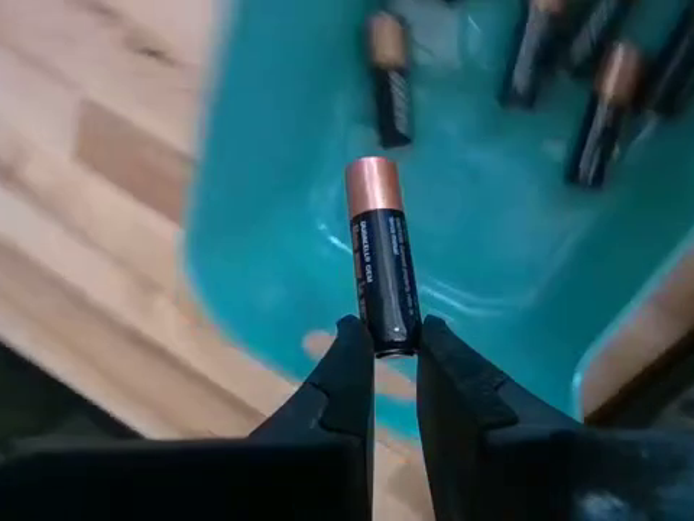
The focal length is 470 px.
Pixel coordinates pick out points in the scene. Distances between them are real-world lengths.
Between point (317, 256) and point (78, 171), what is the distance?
0.487ft

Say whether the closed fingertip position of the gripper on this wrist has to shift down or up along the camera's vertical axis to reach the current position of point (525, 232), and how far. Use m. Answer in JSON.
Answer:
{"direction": "up", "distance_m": 0.030}

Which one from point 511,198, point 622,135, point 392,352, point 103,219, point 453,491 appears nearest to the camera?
point 453,491

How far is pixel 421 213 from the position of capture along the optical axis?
0.209 m

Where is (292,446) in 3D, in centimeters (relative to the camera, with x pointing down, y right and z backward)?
(1.4, -0.4, -3.5)

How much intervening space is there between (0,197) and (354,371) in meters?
0.311

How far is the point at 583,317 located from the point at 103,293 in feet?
0.899

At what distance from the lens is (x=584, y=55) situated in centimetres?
16.0

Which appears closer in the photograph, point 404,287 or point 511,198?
point 404,287

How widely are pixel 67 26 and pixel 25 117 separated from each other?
63 mm

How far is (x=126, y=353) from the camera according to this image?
31.7 cm

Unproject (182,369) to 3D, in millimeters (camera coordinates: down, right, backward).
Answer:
(71, -107, -306)

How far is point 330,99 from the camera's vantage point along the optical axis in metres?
0.199

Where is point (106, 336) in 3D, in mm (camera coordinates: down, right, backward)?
(51, -163, -316)

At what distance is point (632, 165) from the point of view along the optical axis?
174 mm

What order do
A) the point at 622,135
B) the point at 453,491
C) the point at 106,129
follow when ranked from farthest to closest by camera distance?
the point at 106,129 > the point at 622,135 > the point at 453,491

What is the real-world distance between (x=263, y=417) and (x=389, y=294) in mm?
230

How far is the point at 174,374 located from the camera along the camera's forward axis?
31.0 centimetres

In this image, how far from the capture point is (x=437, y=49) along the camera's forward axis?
0.180m

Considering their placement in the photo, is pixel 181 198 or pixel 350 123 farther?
pixel 181 198

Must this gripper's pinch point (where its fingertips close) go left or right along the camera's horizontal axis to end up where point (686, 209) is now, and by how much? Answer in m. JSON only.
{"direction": "right", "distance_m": 0.099}

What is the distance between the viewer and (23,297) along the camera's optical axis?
0.326 m

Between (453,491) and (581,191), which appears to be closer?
(453,491)

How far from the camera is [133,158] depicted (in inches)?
9.75

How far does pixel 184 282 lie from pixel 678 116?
0.808ft

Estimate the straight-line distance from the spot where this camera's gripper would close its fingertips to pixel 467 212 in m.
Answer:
0.109

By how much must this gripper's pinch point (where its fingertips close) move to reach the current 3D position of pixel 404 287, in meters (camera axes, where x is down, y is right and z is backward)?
(-0.013, 0.001, 0.007)
